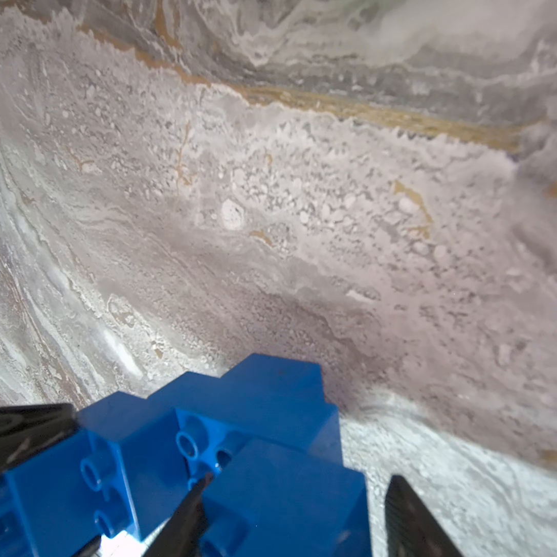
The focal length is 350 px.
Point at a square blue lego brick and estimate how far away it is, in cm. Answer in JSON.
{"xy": [286, 489], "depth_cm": 7.6}
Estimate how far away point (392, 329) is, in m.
0.106
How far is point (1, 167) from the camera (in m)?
0.199
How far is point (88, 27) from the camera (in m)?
0.132
